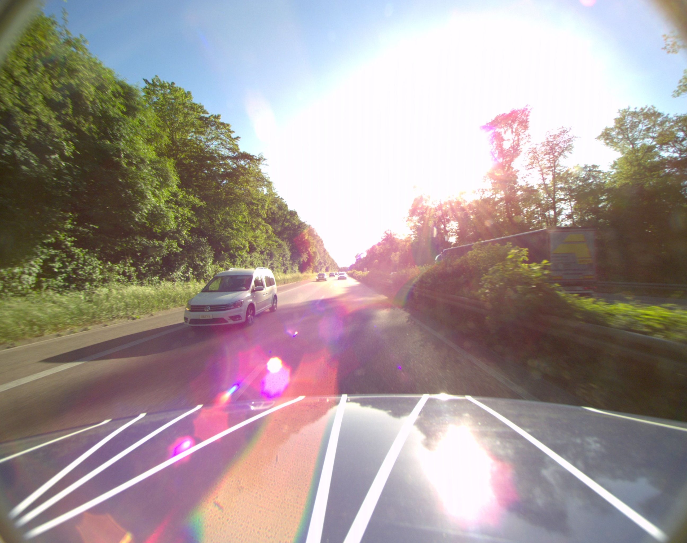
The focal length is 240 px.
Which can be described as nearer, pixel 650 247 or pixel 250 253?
pixel 650 247

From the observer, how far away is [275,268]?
1641 inches

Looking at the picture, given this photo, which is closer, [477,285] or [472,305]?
[472,305]

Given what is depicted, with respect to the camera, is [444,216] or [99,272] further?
[444,216]

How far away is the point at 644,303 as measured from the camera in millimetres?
12419

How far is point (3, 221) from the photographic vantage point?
7471mm

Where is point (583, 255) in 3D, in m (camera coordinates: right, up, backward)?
(10.85, 0.83, -10.95)

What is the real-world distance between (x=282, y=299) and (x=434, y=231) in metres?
53.8

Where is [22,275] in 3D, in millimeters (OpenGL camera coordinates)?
(-11369, -55, -8502)

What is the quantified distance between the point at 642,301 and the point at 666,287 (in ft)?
6.57

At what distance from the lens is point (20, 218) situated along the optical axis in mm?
7693

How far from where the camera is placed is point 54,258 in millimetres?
9801

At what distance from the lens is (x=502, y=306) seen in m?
4.64

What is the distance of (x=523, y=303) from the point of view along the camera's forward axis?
4.33 metres

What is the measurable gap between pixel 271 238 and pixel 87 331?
3829 centimetres

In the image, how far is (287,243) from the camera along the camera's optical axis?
182 feet

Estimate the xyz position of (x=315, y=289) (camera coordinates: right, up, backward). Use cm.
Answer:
(-280, -146, -2318)

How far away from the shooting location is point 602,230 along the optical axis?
11121 mm

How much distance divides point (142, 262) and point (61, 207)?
6899mm

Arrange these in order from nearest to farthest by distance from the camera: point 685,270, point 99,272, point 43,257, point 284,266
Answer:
point 43,257, point 99,272, point 685,270, point 284,266

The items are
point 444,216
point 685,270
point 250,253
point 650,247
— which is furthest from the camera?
point 444,216

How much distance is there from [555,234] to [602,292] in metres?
3.32

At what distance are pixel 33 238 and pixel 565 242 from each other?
21694 millimetres
